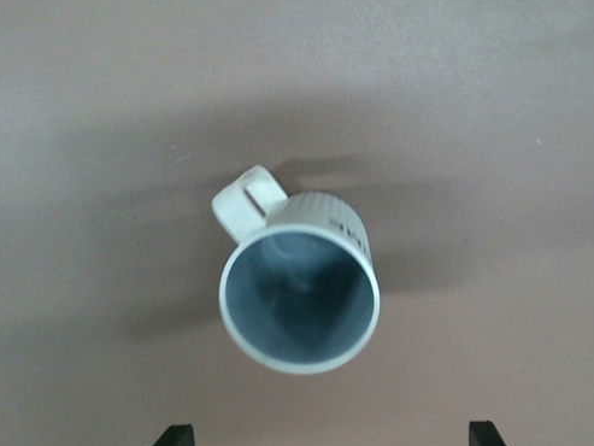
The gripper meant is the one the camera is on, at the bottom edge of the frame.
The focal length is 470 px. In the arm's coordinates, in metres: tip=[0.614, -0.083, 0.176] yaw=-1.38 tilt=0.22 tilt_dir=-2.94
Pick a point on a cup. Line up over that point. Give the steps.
Cup: pixel (298, 282)
Where the gripper would land: (344, 267)
Gap right in the image ≈ -0.033 m
Gap up in the image ≈ -0.012 m
Image right, in the arm's axes = (cos(yaw), sin(yaw)) = (cos(-1.38), sin(-1.38)) = (0.190, -0.982)
Image up, in the arm's axes = (-sin(yaw), cos(yaw)) = (0.982, 0.190)
Move = gap right · image right + gap up · image up = -0.033 · (0.190, -0.982) + (-0.012) · (0.982, 0.190) = (-0.018, 0.030) m
Goal = tip + move = (0.614, -0.083) + (-0.018, 0.030) = (0.596, -0.053) m
Length of the move = √((-0.018)² + 0.030²) = 0.035 m
Lined up before the move (within 0.02 m)? 0.035 ≥ 0.02, so no
